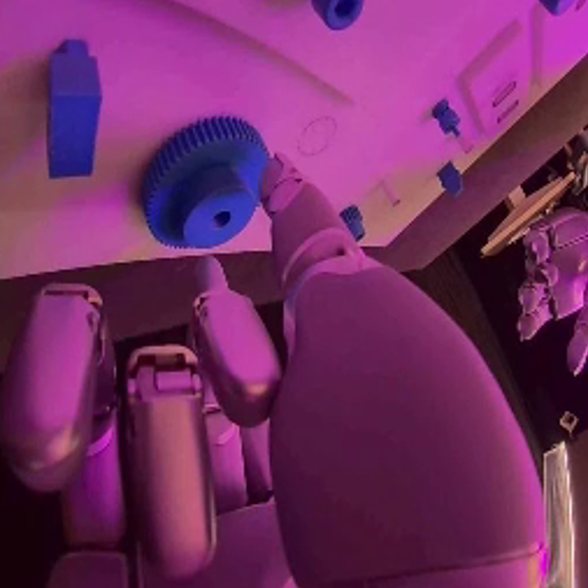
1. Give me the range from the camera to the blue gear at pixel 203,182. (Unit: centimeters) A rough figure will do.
12cm.
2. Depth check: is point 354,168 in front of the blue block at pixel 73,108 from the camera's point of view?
No.
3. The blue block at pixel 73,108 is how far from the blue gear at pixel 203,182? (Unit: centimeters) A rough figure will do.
6cm.
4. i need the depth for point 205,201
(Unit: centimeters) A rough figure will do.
12cm.
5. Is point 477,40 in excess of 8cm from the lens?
Yes.
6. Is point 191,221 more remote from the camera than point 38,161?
Yes.
